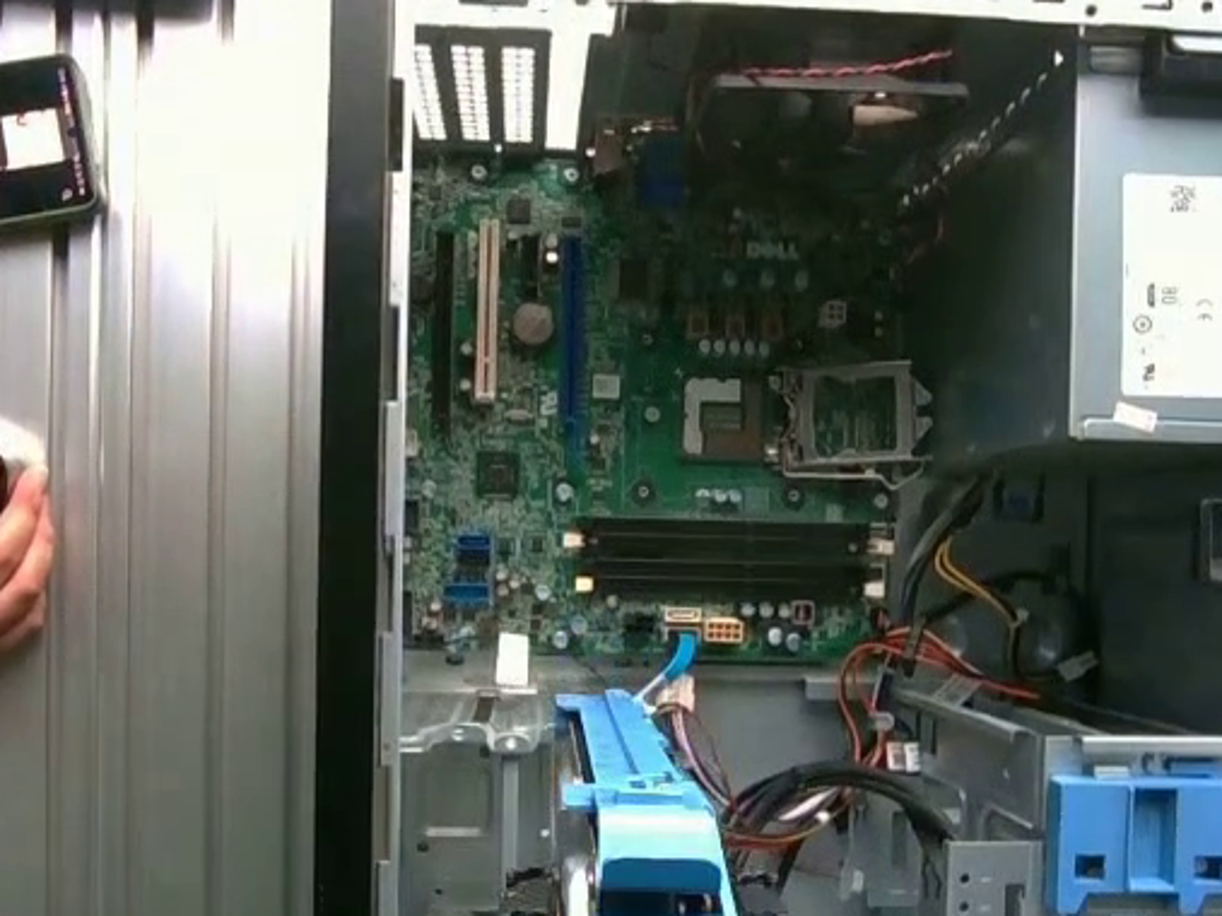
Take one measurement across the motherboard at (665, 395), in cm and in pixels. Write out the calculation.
Actual size ≈ 22.9 cm
Edge pixels: (658, 653), (672, 185)
Apparent size = √((672 - 658)² + (653 - 185)²) = 468 px
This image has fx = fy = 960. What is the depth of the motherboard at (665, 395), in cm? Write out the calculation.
Depth = focal length × actual size / apparent size = 960 × 22.9 / 468 = 47.0 cm
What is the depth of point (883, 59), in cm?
32.9
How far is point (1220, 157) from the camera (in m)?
0.34
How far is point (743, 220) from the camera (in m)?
0.47
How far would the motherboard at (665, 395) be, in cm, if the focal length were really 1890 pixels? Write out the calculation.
Depth = focal length × actual size / apparent size = 1890 × 22.9 / 468 = 92.5 cm
